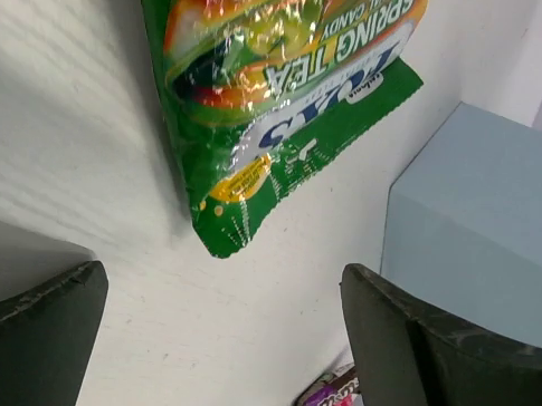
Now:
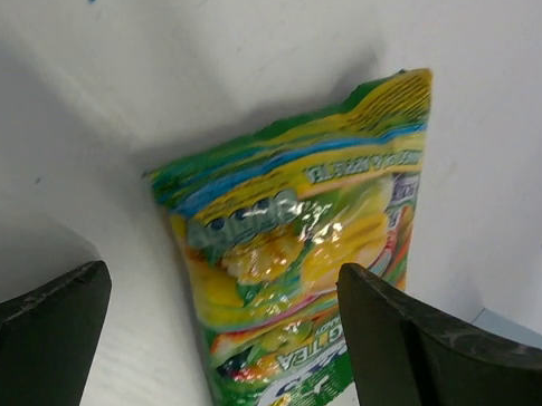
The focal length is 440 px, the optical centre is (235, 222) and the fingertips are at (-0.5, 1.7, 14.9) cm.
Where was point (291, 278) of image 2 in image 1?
out of view
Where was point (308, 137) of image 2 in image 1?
out of view
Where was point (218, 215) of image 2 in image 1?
out of view
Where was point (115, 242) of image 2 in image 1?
out of view
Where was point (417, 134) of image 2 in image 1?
out of view
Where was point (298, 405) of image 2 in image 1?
[281, 173]
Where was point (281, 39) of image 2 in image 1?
out of view
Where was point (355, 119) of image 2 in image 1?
out of view
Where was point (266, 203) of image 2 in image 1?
out of view
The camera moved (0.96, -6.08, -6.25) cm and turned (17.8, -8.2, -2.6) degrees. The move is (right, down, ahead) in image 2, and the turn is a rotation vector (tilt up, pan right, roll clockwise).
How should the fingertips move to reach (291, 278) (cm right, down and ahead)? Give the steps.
In image 1: out of view, so can't triangulate
Estimated depth ~ 16.4 cm
Right of the camera = (x - centre x) * depth / focal length = (291 - 235) * 16.4 / 440 = 2.1 cm
Down from the camera = (y - centre y) * depth / focal length = (278 - 222) * 16.4 / 440 = 2.1 cm
From the fingertips = (right, down, depth) - fingertips = (2.1, 2.1, 16.4) - (-0.5, 1.7, 14.9) = (2.6, 0.4, 1.5) cm
Would closing now pinch that exact spot? maybe
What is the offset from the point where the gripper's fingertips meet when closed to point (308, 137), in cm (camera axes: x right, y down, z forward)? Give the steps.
In image 1: out of view, so can't triangulate
Estimated depth ~ 16.0 cm
Right of the camera = (x - centre x) * depth / focal length = (308 - 235) * 16.0 / 440 = 2.7 cm
Down from the camera = (y - centre y) * depth / focal length = (137 - 222) * 16.0 / 440 = -3.1 cm
From the fingertips = (right, down, depth) - fingertips = (2.7, -3.1, 16.0) - (-0.5, 1.7, 14.9) = (3.2, -4.8, 1.1) cm
Would closing now pinch that exact spot? no
